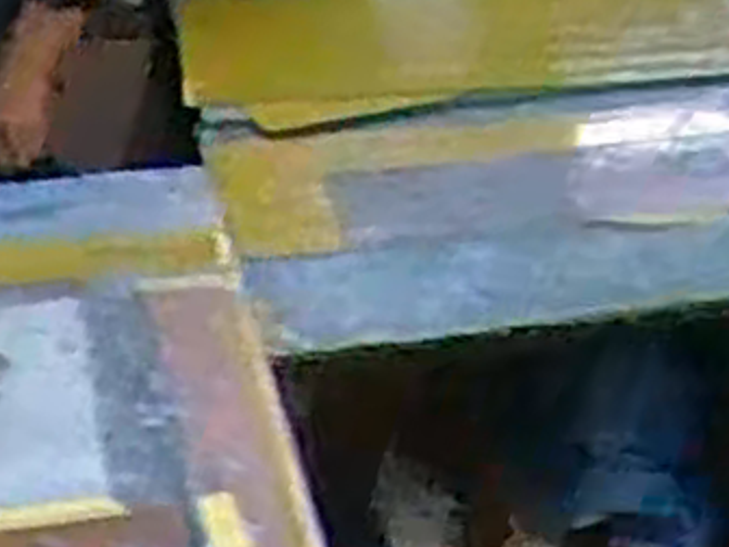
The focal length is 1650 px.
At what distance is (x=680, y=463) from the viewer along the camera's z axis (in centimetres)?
193.3

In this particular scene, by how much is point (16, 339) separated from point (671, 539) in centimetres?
105.9

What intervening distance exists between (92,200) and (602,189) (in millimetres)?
683

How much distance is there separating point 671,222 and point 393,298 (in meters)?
0.327

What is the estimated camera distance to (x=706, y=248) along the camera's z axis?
1.641 m

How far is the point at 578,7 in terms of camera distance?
88.89 inches

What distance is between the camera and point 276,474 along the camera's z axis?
3.371 feet

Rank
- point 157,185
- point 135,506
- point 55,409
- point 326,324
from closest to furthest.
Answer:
point 135,506 → point 55,409 → point 157,185 → point 326,324

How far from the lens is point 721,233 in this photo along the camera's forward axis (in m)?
1.668

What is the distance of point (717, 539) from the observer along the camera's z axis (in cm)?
197.3

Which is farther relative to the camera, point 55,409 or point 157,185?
point 157,185

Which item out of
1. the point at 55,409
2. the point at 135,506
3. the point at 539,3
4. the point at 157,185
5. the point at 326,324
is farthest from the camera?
the point at 539,3

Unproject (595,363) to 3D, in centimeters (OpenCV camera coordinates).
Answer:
(26.0, 10.1, 185.6)

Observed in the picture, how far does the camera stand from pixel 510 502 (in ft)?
6.081

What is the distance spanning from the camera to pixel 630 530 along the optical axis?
1.927 metres

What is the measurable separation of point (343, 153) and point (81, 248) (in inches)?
25.25

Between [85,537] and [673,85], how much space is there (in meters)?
1.305

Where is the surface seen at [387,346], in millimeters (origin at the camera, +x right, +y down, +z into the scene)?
(21, 67, 1534)

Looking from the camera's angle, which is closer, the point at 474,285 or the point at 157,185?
the point at 157,185

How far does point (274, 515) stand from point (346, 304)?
1.940 feet

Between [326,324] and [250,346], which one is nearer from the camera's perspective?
[250,346]

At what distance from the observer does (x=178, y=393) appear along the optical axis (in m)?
1.085

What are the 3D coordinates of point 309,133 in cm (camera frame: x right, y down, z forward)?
(-6.2, -15.7, 187.6)
